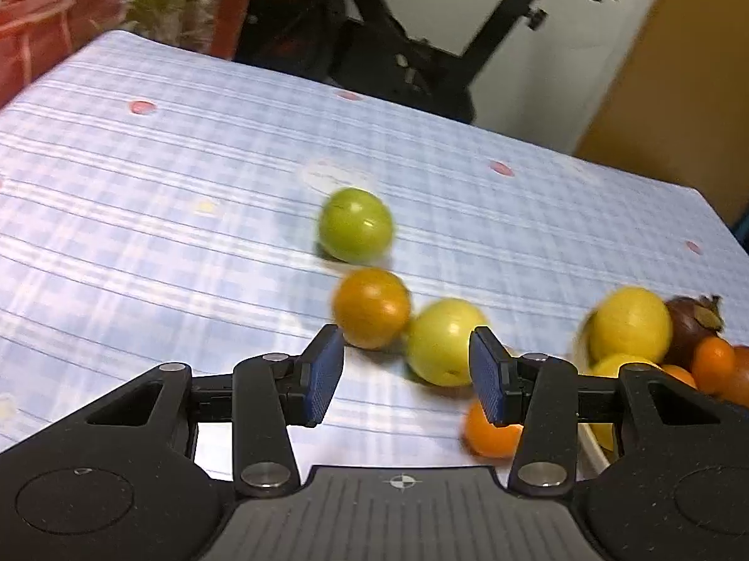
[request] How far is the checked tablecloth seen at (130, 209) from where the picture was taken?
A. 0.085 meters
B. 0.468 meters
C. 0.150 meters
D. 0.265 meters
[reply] D
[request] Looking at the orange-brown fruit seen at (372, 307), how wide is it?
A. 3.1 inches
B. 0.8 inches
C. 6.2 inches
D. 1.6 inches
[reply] D
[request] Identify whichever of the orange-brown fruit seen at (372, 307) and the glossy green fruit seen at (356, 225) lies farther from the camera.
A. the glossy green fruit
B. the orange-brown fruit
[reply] A
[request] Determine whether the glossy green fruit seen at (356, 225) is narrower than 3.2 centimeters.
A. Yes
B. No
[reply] B
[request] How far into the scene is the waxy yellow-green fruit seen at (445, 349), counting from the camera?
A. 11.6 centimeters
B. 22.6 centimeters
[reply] B
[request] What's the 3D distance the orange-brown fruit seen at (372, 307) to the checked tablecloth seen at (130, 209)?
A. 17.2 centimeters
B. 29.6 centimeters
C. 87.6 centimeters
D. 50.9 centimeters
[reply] A
